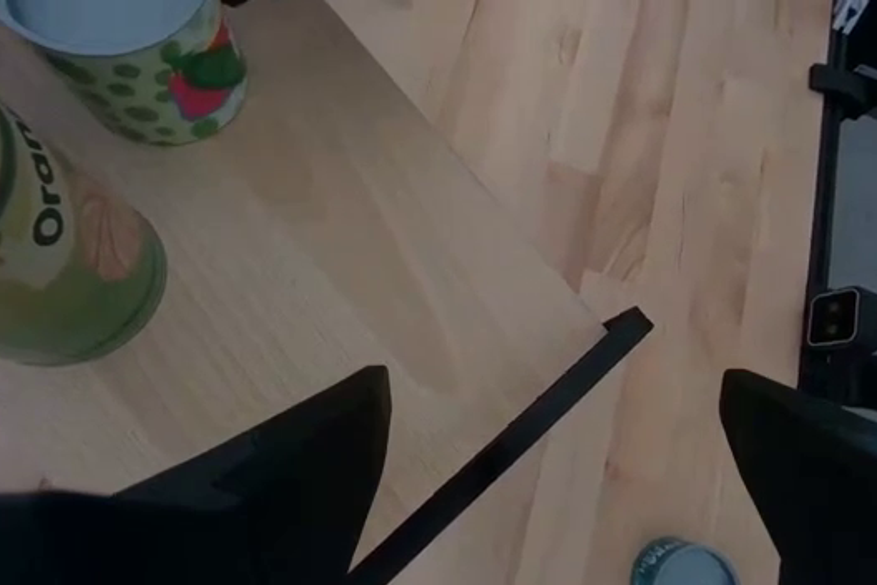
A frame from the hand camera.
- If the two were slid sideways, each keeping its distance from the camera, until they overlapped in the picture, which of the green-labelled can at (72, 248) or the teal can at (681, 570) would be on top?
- the green-labelled can
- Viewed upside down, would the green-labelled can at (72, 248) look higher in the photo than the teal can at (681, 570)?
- no
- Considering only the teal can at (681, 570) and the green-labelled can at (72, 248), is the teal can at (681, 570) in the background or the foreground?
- the background
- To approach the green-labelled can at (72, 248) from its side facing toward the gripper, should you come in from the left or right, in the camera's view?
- right
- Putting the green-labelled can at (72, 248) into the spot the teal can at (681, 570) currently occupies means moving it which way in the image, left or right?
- right
